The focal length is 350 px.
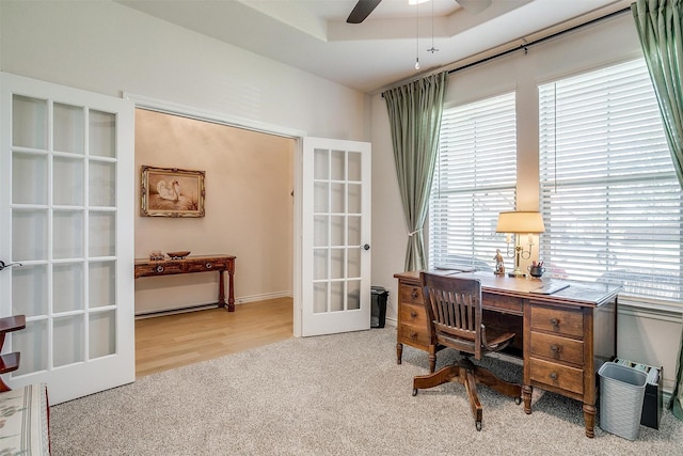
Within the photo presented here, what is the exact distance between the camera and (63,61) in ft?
7.73

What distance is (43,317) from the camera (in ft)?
7.39

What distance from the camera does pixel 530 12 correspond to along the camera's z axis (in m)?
2.60

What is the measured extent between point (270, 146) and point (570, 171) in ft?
14.0

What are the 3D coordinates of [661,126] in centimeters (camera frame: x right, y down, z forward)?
(222, -70, 240)

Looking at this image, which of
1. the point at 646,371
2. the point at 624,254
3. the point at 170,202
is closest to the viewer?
the point at 646,371

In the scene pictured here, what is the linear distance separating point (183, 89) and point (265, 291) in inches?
137

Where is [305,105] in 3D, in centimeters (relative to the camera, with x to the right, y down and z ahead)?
(-39, -134, 376)

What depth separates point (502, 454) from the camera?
179 centimetres

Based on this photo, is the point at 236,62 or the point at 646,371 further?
the point at 236,62

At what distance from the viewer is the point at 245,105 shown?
329cm

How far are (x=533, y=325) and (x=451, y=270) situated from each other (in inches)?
41.8

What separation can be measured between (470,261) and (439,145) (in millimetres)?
1267

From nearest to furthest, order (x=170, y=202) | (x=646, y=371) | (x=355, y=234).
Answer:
(x=646, y=371), (x=355, y=234), (x=170, y=202)

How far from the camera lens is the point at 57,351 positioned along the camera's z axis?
92.1 inches

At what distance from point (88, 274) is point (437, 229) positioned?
3.16 m

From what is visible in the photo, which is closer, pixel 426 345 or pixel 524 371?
pixel 524 371

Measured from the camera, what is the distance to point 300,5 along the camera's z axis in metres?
2.88

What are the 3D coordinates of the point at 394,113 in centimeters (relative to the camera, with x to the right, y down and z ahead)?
(61, -133, 401)

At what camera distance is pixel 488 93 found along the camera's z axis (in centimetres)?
330

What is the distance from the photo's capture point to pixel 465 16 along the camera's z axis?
2.85 meters

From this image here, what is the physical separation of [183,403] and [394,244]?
2.67 m

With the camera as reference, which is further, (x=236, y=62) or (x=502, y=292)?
(x=236, y=62)
